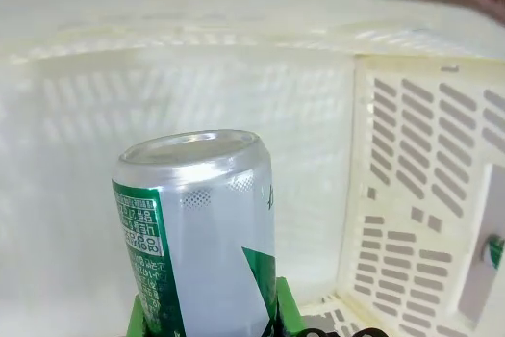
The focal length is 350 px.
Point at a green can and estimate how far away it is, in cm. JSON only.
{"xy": [194, 266], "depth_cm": 10.0}
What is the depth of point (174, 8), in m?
0.094
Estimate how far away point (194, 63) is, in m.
0.226
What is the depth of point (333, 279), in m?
0.329
